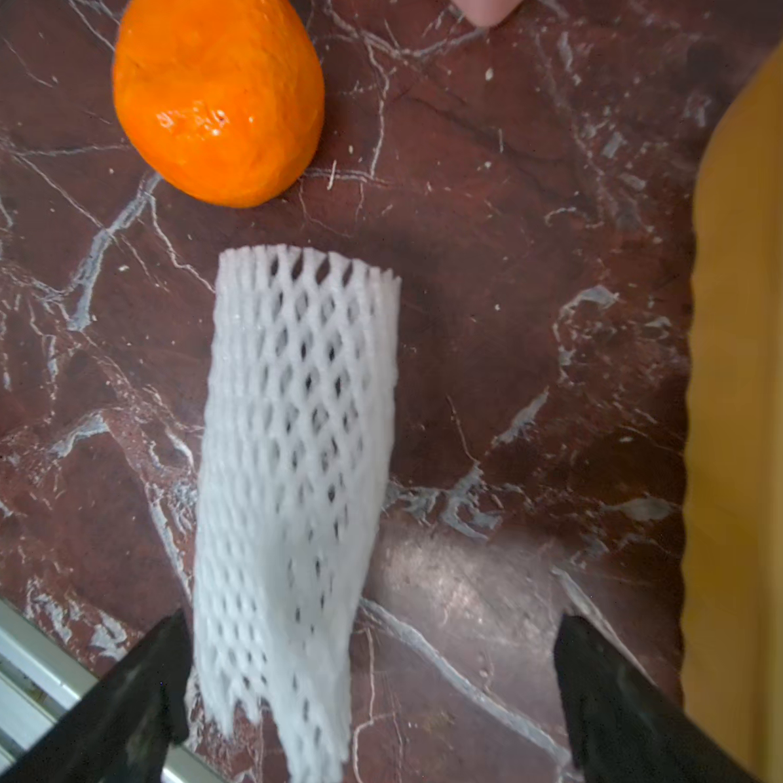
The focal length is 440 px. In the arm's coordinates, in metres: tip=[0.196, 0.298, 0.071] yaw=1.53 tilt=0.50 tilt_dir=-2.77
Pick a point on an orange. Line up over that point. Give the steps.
Orange: at (216, 63)
Spot straight below the gripper: (409, 540)
Gap right in the picture: about -0.047 m
Gap up in the picture: about 0.132 m
Picture right, in the arm's axes = (cos(yaw), sin(yaw)) = (cos(1.53), sin(1.53)) = (0.041, 0.999)
Picture up, in the arm's axes = (-sin(yaw), cos(yaw)) = (-0.999, 0.041)
Move = gap right * picture right + gap up * picture up = -0.047 * (0.041, 0.999) + 0.132 * (-0.999, 0.041) = (-0.134, -0.042) m
Goal = tip + move = (0.196, 0.298) + (-0.134, -0.042) = (0.062, 0.256) m
Distance to move = sqrt((-0.134)^2 + (-0.042)^2) = 0.140 m
Lined up before the move (within 0.02 m)? 0.140 >= 0.02, so no
